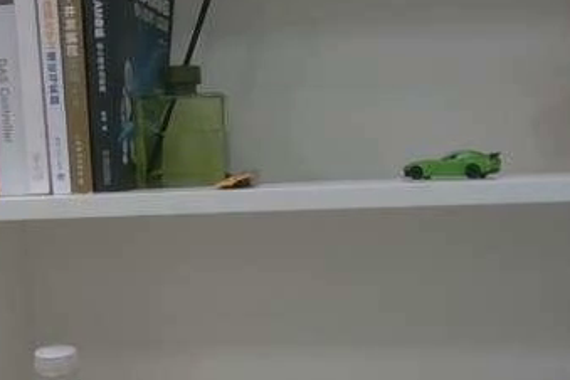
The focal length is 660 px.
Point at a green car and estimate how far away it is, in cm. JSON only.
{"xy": [454, 167], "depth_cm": 57.6}
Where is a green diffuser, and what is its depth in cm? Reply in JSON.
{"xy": [182, 128], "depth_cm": 64.5}
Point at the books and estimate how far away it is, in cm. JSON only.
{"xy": [52, 37], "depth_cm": 58.2}
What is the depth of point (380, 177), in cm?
75.5
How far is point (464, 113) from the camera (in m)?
0.737
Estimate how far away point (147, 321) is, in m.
0.814
